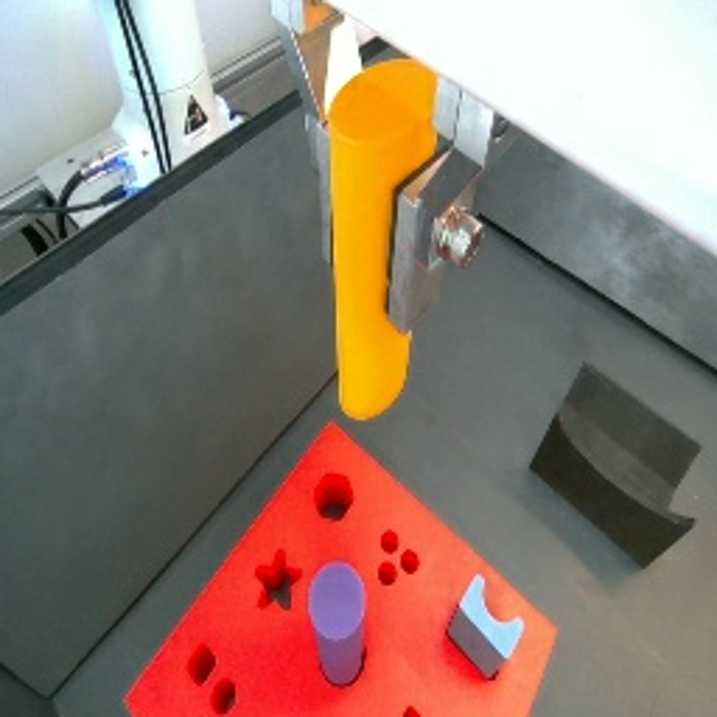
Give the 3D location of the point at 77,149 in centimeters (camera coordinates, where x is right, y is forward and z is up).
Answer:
(-45.6, 72.4, 26.5)

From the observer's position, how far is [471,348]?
52.9 centimetres

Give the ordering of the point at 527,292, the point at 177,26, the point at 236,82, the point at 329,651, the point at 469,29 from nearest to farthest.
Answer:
the point at 469,29 < the point at 329,651 < the point at 177,26 < the point at 527,292 < the point at 236,82

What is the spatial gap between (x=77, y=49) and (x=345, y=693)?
0.844 m

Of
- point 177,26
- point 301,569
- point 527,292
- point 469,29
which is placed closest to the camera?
point 469,29

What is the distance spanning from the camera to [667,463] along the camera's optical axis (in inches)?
17.17

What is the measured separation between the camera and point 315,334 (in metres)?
0.489

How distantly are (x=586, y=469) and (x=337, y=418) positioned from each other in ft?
0.810

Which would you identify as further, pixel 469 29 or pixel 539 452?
pixel 539 452

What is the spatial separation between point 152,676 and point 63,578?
0.348 ft

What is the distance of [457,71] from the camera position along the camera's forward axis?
7.9cm

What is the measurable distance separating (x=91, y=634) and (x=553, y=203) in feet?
2.082

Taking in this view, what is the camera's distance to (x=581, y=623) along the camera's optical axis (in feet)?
1.255

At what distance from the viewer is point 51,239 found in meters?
0.785

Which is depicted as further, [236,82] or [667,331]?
[236,82]

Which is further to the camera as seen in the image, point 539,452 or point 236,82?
point 236,82

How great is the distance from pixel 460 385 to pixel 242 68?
0.710 meters

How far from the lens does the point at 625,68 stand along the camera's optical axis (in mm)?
64

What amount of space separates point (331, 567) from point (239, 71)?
2.841ft

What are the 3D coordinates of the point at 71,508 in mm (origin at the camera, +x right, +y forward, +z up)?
(-231, 361, -91)

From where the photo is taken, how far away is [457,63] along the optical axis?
7.9cm

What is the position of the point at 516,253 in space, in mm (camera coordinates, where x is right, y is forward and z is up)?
(232, 608, 113)

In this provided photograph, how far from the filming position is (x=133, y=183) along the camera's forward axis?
0.578 m
